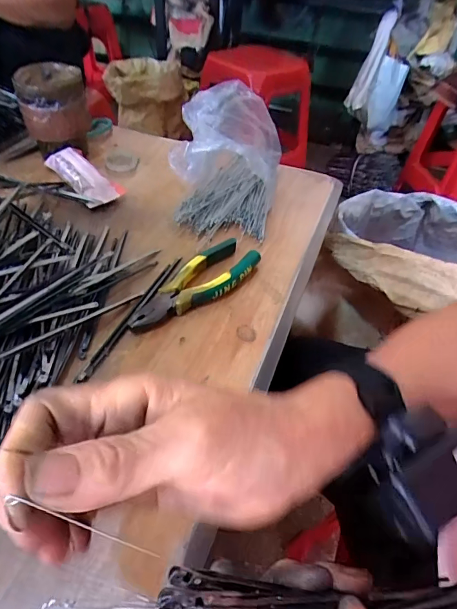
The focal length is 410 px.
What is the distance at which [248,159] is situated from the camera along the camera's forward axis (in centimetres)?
51.4

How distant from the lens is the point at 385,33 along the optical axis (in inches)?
76.84

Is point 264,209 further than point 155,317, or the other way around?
point 264,209

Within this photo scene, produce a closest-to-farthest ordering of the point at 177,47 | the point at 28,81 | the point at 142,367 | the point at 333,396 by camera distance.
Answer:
1. the point at 333,396
2. the point at 142,367
3. the point at 28,81
4. the point at 177,47

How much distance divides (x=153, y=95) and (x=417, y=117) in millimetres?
1431

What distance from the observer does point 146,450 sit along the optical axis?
14.5 cm

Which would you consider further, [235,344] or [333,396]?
[235,344]

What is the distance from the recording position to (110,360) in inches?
14.10

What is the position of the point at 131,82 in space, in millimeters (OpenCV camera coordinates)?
(-366, -836, 1563)

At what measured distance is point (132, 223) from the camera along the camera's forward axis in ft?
1.654

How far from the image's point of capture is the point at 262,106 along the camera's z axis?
0.578 metres

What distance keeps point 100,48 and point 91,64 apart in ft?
0.787

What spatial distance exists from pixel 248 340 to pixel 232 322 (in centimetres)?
2.5

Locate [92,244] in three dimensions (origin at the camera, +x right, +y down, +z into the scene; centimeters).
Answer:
(-15.2, -6.7, 46.5)

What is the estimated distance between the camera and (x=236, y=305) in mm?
406

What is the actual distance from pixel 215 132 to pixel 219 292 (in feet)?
0.818

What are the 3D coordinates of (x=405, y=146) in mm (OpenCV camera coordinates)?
(920, -823, 2162)

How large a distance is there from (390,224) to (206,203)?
1.618ft

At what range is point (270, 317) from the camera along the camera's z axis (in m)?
0.402

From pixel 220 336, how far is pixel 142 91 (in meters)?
1.494

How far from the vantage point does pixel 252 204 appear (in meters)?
0.529

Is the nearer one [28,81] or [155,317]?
[155,317]

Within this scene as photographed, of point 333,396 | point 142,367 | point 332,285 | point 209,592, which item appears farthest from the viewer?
point 332,285
